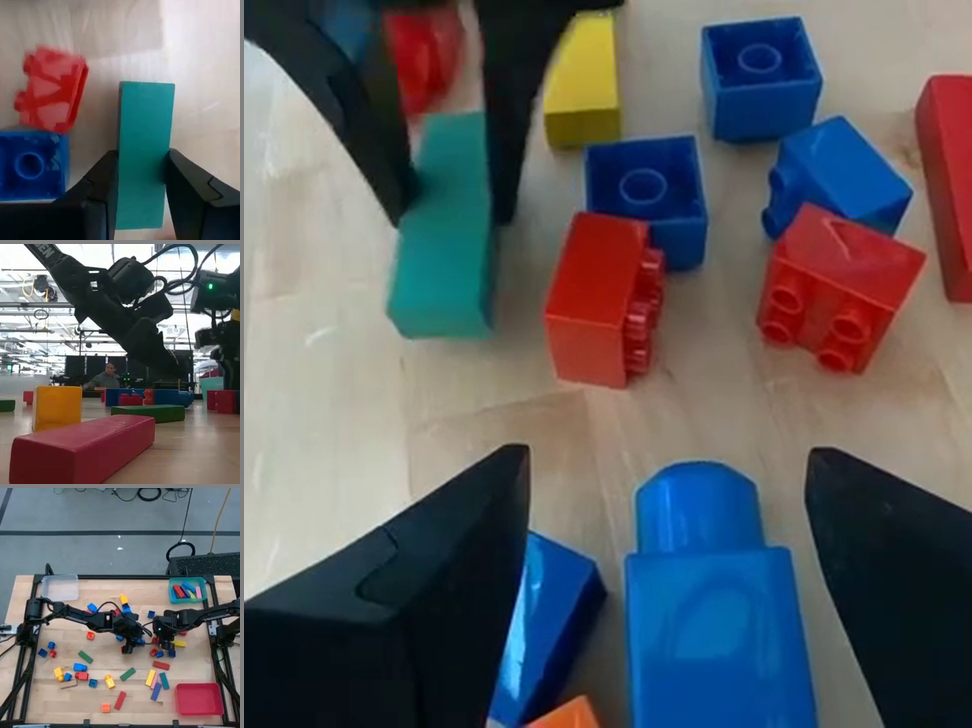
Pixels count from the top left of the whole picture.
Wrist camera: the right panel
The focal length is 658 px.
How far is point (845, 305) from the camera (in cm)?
15.2
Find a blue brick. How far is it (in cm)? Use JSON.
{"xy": [700, 595], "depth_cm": 11.9}
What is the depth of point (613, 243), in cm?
15.9
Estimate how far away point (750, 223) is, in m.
0.198
